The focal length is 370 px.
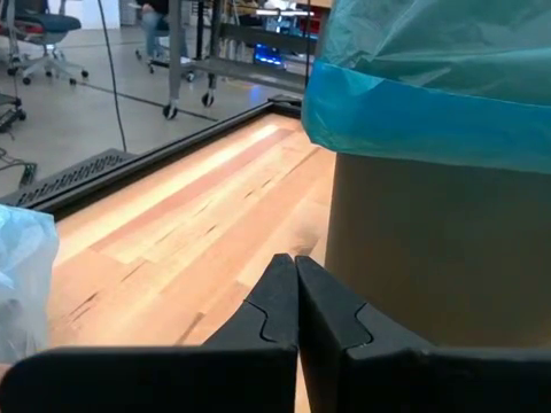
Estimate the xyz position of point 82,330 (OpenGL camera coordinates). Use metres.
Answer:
(-0.136, -0.087, -0.254)

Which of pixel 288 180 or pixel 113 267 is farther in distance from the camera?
pixel 288 180

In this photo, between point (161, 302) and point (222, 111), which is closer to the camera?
point (161, 302)

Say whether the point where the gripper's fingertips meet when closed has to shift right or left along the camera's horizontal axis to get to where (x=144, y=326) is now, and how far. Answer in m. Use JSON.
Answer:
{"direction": "left", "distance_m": 0.102}

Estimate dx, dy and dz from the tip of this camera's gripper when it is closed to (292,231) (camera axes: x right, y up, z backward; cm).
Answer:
(1.0, -0.6, -28.5)

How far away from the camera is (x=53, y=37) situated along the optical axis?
3.547m

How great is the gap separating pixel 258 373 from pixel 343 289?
0.049 metres

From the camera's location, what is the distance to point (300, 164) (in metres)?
0.547

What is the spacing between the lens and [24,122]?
8.895ft

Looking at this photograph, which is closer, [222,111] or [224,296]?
[224,296]

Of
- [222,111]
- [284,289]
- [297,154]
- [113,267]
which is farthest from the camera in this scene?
[222,111]

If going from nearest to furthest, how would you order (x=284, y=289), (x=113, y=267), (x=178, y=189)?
(x=284, y=289) → (x=113, y=267) → (x=178, y=189)

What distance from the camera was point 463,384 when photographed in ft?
0.118

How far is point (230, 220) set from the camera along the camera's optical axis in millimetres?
398

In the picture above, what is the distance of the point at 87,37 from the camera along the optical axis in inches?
184.51

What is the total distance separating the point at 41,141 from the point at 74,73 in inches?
66.90

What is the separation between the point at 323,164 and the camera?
55.7 centimetres

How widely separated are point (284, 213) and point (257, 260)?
0.092 metres

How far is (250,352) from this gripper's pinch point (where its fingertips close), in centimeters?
7.5

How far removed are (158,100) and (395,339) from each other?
3.780m

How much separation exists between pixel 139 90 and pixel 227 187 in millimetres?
3707

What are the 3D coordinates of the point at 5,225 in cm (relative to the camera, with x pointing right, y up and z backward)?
(-17.2, -1.2, -23.0)

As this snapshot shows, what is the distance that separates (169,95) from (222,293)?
3.728m

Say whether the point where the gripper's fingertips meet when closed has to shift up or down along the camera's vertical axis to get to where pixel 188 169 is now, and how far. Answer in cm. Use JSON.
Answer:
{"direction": "up", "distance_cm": 7.0}

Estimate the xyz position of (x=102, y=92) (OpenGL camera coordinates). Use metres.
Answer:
(-1.686, 1.113, -3.573)

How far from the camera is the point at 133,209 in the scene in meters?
0.392

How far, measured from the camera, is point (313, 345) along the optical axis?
80mm
